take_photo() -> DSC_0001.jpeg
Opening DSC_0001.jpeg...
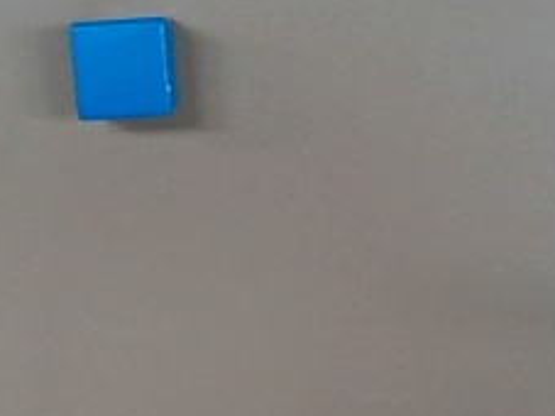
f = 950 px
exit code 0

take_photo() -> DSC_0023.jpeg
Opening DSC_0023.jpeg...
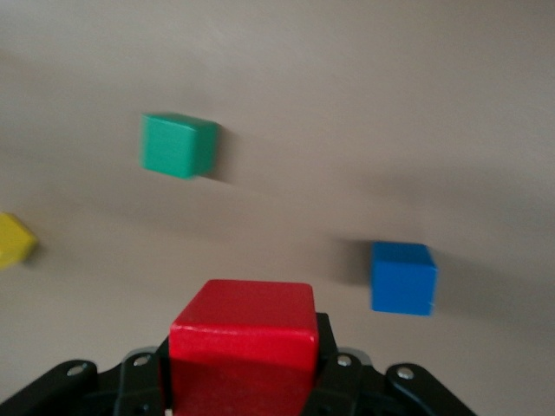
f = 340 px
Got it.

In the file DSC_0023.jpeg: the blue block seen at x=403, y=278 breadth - 5.5 centimetres.
